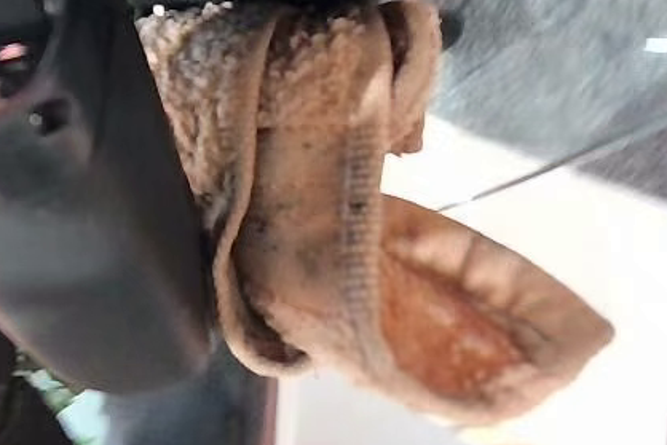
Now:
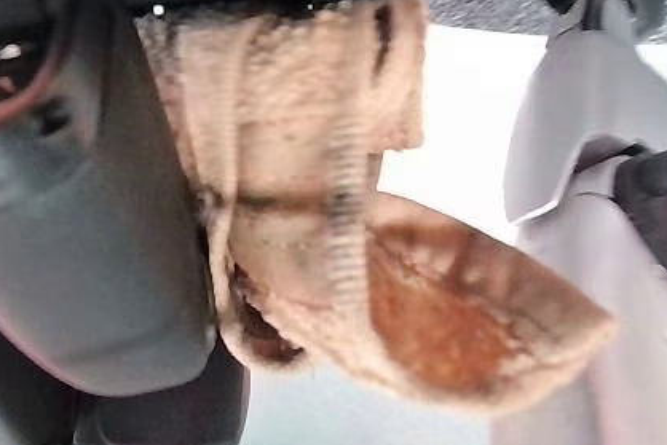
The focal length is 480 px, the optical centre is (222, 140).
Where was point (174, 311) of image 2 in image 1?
on the gripper
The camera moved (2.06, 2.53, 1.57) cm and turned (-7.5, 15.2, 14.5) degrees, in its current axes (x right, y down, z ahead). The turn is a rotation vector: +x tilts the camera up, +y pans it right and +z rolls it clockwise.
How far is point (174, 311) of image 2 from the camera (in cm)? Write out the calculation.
In image 1: it moves with the camera, so can't triangulate
Depth by eye ≈ 8.4 cm
